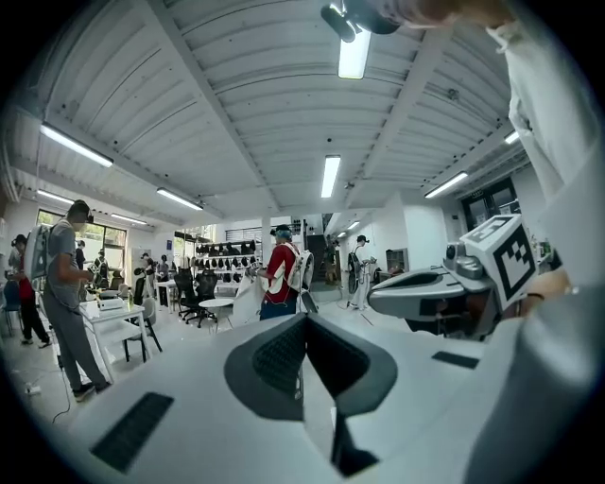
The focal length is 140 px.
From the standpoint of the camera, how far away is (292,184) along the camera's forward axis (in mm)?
2928

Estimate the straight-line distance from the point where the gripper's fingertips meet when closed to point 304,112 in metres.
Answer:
1.966

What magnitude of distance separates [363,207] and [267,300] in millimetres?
3688

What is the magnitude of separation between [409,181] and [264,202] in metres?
3.777

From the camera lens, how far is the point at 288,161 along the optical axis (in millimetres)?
2199

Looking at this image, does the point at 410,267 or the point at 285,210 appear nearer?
the point at 410,267

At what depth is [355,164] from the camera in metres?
2.299

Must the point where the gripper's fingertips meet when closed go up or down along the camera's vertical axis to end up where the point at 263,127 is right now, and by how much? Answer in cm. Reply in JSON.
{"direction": "up", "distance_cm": 151.3}

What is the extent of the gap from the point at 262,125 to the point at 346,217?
12.279ft

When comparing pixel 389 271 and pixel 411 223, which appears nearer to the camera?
pixel 411 223

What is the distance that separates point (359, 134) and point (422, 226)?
275.8cm

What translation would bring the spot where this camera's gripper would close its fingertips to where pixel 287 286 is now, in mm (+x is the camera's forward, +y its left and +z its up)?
(1335, 150, -410)

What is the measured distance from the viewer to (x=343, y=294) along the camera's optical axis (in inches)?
150.42

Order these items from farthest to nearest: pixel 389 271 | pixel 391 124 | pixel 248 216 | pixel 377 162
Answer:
1. pixel 248 216
2. pixel 389 271
3. pixel 377 162
4. pixel 391 124

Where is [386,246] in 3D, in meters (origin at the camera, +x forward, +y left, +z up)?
(3.888, -2.534, -0.106)

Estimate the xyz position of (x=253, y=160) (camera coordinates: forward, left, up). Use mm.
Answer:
(2088, 783, 1362)

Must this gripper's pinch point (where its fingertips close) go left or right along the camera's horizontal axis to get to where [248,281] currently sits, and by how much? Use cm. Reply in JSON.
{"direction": "left", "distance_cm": 63.9}

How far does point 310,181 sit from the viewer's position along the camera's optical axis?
2824 mm

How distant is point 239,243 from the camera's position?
3.624m

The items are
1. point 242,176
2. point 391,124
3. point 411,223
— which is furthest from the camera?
point 411,223

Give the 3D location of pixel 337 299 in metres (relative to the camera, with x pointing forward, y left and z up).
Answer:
(3.786, -1.002, -1.594)

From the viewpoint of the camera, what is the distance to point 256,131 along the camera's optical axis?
1.535m

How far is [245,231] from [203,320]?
3.013 meters

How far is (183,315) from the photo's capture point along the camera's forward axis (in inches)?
100.69

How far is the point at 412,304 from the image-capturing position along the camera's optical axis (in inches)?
4.66

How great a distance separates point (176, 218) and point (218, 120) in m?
4.425

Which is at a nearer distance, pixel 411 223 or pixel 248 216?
pixel 411 223
